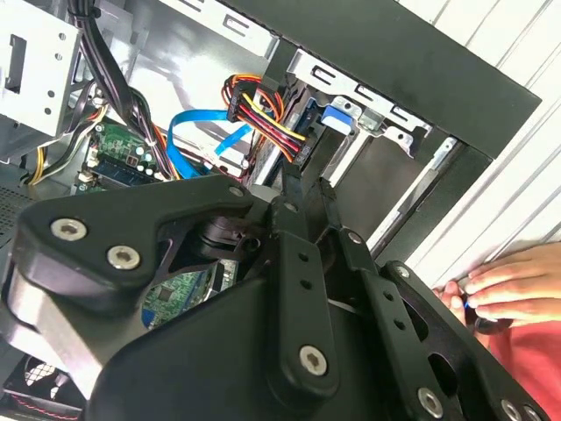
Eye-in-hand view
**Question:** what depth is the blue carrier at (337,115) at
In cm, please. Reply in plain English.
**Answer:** The range from the camera to the blue carrier at (337,115) is 19cm.

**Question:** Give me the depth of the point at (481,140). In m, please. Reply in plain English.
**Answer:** The point at (481,140) sits 0.18m from the camera.

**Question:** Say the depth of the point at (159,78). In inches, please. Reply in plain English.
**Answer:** The camera is separated from the point at (159,78) by 13in.

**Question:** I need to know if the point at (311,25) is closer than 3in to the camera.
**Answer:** Nope

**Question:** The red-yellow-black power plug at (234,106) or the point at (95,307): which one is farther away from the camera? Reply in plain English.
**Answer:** Of the red-yellow-black power plug at (234,106) and the point at (95,307), the camera is farther from the red-yellow-black power plug at (234,106).

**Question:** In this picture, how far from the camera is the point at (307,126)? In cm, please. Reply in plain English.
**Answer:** The point at (307,126) appears at a camera distance of 20cm.

